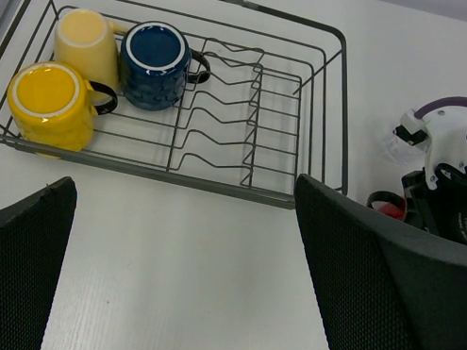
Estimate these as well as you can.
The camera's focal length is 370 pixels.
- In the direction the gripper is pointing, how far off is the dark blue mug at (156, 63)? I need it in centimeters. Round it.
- The dark blue mug at (156, 63): 26 centimeters.
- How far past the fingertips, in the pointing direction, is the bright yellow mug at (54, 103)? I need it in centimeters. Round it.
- That'd be 20 centimeters.
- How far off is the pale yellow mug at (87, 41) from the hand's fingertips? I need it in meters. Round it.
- It measures 0.31 meters.
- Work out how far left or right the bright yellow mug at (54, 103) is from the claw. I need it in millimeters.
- It's 138 millimeters to the left.
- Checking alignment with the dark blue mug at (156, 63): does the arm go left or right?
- Should be left.
